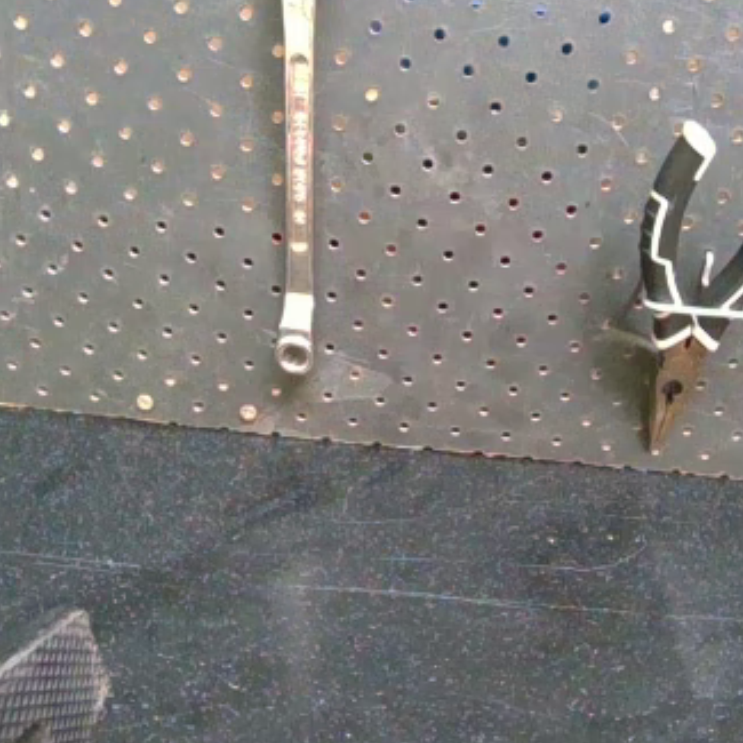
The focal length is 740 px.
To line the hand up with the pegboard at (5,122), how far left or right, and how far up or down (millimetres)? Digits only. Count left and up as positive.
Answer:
+201, +31
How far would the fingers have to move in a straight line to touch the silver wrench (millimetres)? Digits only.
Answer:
259
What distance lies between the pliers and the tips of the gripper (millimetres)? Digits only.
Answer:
248
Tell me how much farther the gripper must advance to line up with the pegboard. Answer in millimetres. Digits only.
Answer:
245
